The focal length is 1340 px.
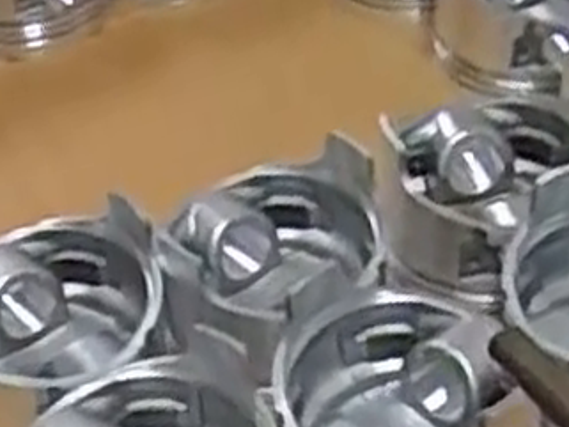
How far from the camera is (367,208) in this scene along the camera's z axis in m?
0.535

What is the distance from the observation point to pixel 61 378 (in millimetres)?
474

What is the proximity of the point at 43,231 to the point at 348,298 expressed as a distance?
0.434 ft

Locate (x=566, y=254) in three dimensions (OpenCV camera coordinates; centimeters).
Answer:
(10.9, 1.6, 52.9)

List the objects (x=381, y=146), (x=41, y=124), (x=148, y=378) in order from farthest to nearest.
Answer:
(x=41, y=124)
(x=381, y=146)
(x=148, y=378)

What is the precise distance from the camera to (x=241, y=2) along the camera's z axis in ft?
2.555

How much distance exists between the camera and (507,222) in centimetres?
53.4

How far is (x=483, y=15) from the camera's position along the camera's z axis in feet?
2.193

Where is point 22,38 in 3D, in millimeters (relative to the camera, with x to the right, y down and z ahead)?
(-146, -98, 743)

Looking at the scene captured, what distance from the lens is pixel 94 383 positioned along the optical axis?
0.470 metres

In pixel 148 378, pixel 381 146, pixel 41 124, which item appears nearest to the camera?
pixel 148 378

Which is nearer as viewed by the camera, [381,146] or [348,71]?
[381,146]

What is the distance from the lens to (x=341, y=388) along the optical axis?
1.650 feet

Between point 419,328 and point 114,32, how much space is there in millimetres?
334

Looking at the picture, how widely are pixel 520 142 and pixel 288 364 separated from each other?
17.6 centimetres

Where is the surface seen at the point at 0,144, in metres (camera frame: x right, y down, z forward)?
(-0.148, -0.036, 0.692)

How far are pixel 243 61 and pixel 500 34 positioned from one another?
14.5 cm

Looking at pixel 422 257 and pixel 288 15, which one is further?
pixel 288 15

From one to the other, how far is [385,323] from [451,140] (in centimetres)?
11.9

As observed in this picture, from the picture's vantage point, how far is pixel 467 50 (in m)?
0.688

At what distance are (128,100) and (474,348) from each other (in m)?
0.301

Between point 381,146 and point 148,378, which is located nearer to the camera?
point 148,378

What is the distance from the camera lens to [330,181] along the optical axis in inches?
21.38
